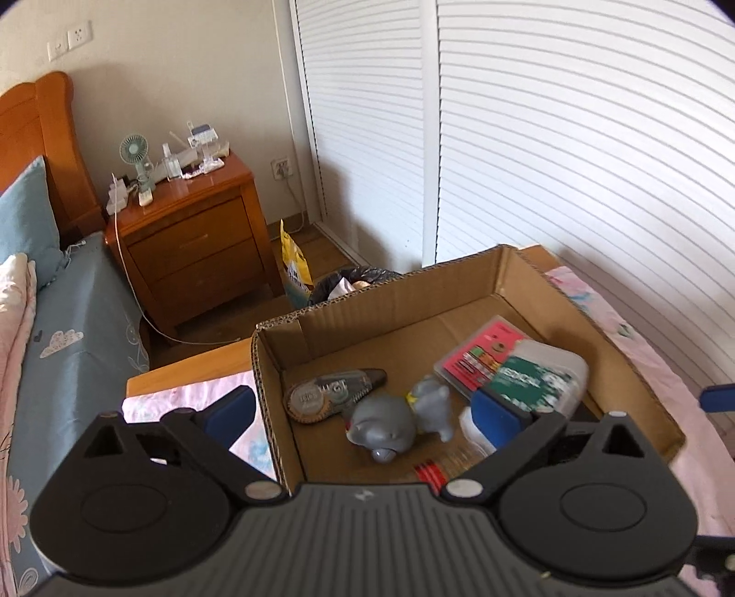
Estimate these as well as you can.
Is it the case that point (142, 338) lies farther from the camera than point (517, 181)? Write 1 for yes and 0 for no. Answer: 1
Is it the case that point (228, 140) lies farther from the camera than point (210, 42)? Write 1 for yes and 0 for no. Answer: 1
Is it the case that point (452, 167) lies farther from the camera than point (505, 340)? Write 1 for yes and 0 for no. Answer: 1
Report the point-to-point distance between point (142, 338) and point (517, 181). Roughly is fine. Write numbers in words. Answer: One hundred three centimetres.
Depth to point (331, 146), please. Roughly is fine. Write numbers in words. Answer: One hundred fifteen centimetres.
Find the real distance, not the image one, between point (505, 340) and point (210, 42). Roughly is fine. Write numbers in words. Answer: One hundred thirty-one centimetres.
Please compute the straight-line distance between point (228, 140) and point (331, 146). Roughly is fine. Write numbers in words. Answer: Forty-one centimetres.
